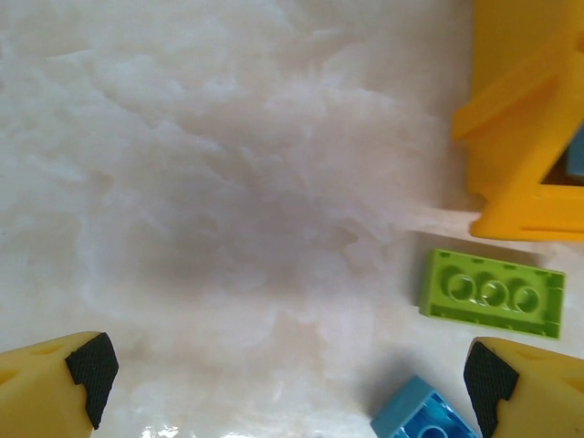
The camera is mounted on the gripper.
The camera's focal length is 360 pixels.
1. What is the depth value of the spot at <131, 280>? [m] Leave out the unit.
0.168
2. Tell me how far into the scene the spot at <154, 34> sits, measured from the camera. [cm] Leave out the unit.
18.2
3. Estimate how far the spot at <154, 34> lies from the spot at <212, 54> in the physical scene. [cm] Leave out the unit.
3.1
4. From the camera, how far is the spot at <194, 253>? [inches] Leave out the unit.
6.7
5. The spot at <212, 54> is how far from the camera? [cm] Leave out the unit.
18.3
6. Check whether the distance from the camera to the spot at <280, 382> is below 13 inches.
Yes
